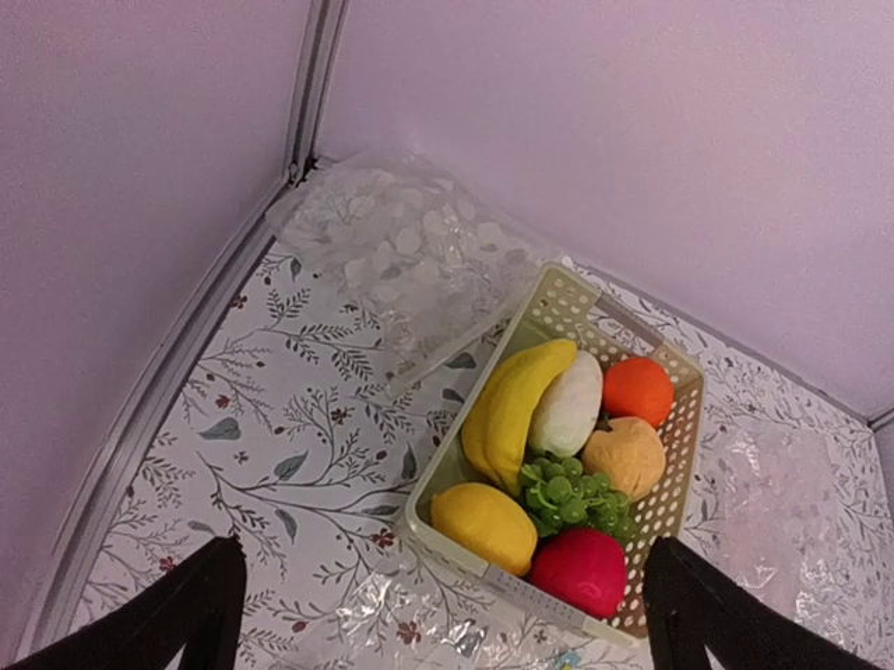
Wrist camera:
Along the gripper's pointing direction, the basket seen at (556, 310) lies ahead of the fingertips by 15 inches.
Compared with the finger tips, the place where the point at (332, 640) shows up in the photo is lower.
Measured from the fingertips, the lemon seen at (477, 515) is 9 inches away.
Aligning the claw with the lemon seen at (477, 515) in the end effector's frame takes 1 inch right and 6 inches down.
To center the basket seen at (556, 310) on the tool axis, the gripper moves 4 inches right and 4 inches down.
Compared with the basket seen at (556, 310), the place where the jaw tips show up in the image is lower.
